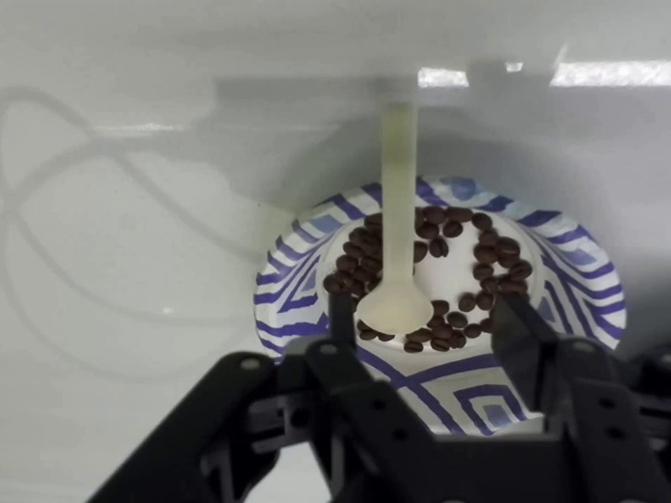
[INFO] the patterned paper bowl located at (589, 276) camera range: 19 cm
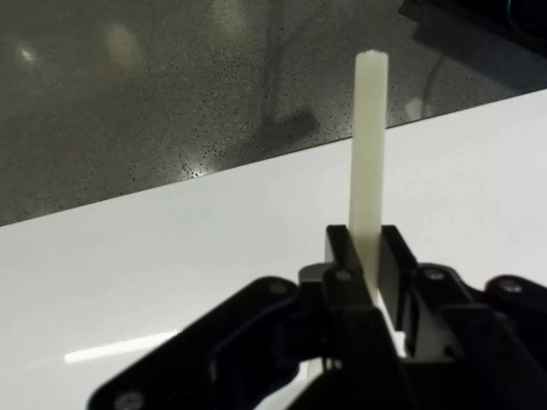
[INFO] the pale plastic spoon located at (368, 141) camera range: 16 cm
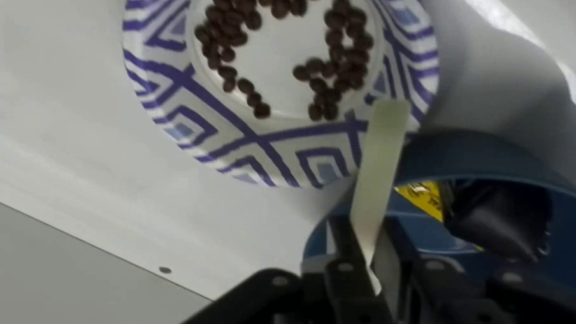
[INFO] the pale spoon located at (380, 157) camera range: 15 cm
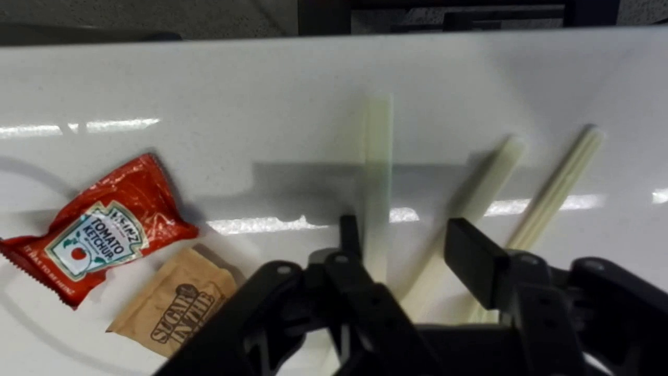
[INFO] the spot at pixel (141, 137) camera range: 15 cm
